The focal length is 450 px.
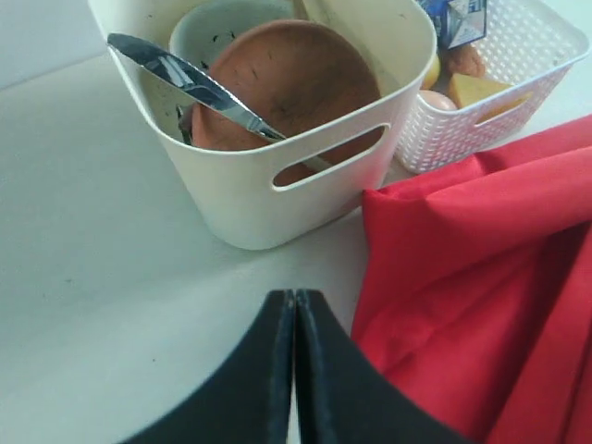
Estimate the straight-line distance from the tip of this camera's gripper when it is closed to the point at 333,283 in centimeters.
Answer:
22.2

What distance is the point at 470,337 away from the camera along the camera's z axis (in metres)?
0.310

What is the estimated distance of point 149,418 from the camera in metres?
0.297

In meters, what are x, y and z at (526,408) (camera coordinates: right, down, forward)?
(0.145, 0.129, 0.287)

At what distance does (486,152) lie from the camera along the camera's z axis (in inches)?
15.13

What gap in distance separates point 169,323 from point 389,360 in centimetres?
15.5

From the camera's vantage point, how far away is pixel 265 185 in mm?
259

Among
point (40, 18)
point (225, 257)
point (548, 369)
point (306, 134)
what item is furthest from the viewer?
point (40, 18)

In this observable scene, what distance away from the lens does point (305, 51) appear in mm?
320

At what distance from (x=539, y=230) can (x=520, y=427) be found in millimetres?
122

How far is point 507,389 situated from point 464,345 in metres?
0.035

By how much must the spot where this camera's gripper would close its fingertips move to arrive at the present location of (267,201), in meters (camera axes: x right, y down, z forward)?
(-0.018, -0.032, 0.156)

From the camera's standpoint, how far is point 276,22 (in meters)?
0.313

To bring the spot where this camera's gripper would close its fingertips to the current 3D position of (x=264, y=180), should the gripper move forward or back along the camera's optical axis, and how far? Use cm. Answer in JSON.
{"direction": "forward", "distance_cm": 13.5}

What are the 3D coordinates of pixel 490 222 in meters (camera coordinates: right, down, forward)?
(0.112, 0.012, 0.261)

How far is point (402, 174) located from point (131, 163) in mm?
236

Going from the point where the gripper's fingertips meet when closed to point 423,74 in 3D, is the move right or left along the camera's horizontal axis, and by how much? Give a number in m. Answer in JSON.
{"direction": "right", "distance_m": 0.069}

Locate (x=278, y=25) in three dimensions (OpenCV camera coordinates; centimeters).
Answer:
(-1.1, -12.1, 31.4)

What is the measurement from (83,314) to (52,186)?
12.3 cm

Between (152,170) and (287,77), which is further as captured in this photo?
(152,170)

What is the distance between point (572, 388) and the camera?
29.0 centimetres

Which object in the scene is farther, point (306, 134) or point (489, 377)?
point (489, 377)

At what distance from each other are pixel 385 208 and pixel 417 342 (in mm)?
95

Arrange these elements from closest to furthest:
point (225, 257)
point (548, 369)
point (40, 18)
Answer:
point (548, 369) → point (225, 257) → point (40, 18)

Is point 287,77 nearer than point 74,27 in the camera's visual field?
Yes

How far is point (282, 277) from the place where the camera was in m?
0.342

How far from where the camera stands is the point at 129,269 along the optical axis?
0.349m
